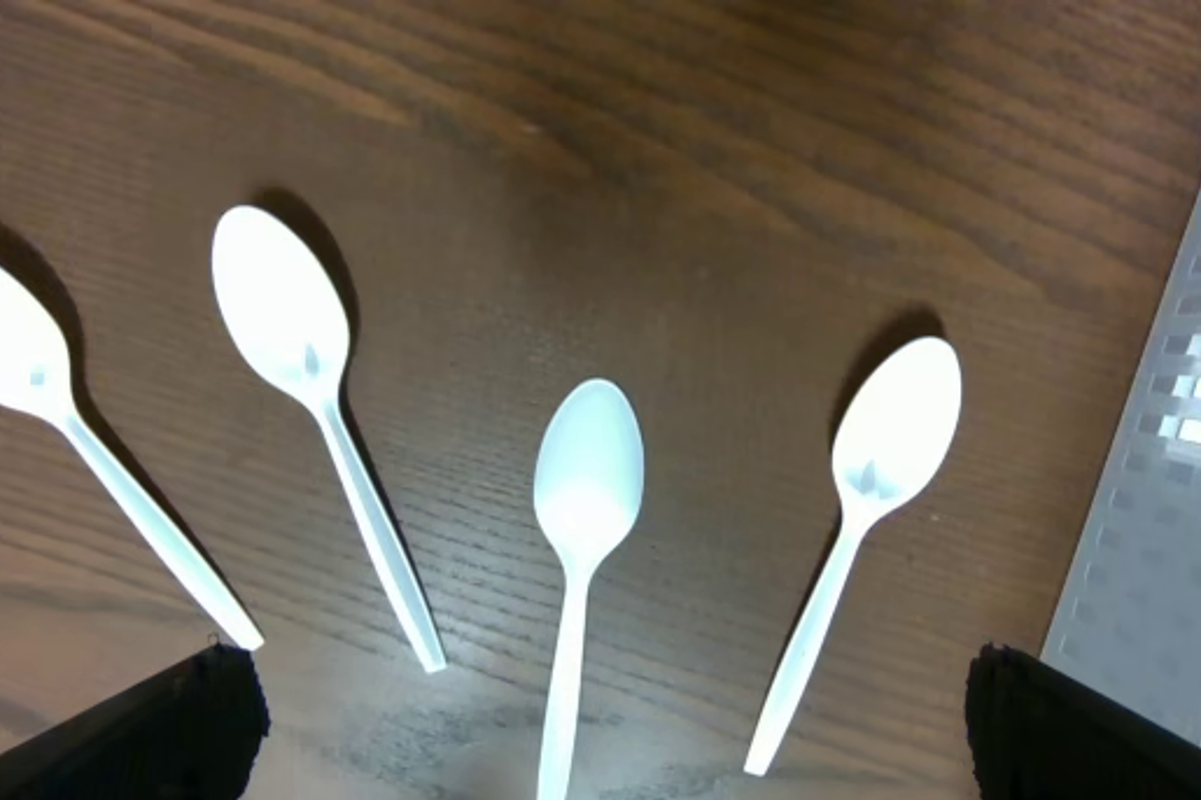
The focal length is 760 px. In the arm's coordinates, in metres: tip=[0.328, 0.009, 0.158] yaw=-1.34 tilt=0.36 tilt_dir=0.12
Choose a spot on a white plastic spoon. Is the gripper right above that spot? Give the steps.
White plastic spoon: at (591, 458)
Where the gripper would land: (581, 473)
Error right in the picture ~ 0.002 m
Error up in the picture ~ 0.006 m
Picture right, in the arm's axes = (cos(yaw), sin(yaw)) = (cos(-1.34), sin(-1.34)) = (0.229, -0.973)
Picture up, in the arm's axes = (-sin(yaw), cos(yaw)) = (0.973, 0.229)
Move = error right * picture right + error up * picture up = 0.002 * (0.229, -0.973) + 0.006 * (0.973, 0.229) = (0.006, -0.001) m
Target = tip + move = (0.328, 0.009) + (0.006, -0.001) = (0.334, 0.008) m
Distance to move = sqrt(0.006**2 + (-0.001)**2) = 0.006 m
Lined up (within 0.02 m)? 0.006 < 0.02, so yes
